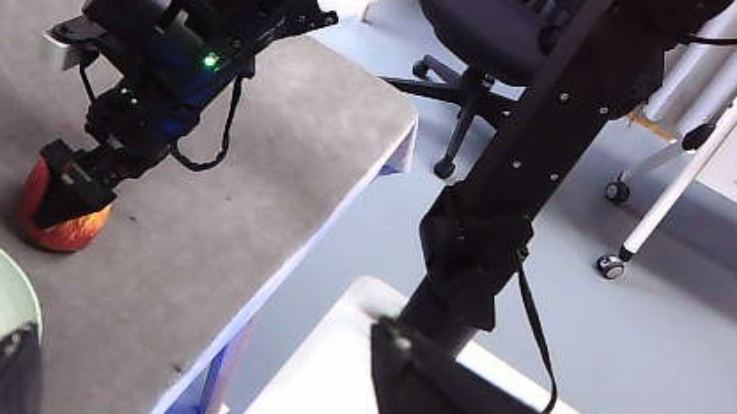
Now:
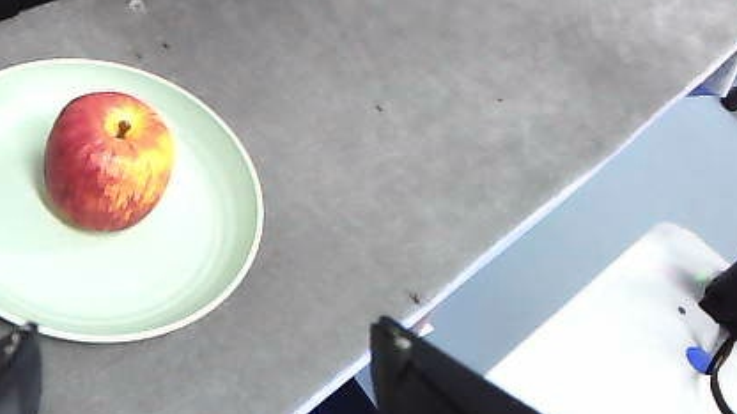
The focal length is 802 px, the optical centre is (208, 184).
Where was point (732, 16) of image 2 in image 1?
[398, 112]
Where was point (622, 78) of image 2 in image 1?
[320, 169]
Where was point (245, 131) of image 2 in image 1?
[20, 253]
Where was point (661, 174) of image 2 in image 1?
[399, 239]
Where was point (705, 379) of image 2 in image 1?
hidden
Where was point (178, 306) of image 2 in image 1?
out of view
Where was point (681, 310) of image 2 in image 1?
hidden
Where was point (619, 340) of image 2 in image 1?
[337, 373]
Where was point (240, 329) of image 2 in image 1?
out of view
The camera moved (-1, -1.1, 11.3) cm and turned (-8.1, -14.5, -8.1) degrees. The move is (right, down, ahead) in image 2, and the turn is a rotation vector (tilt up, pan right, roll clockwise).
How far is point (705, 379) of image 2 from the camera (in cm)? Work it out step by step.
In image 1: hidden, so can't triangulate
Depth ≈ 51.3 cm
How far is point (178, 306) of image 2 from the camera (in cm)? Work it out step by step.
In image 1: out of view, so can't triangulate
Depth ≈ 44.7 cm
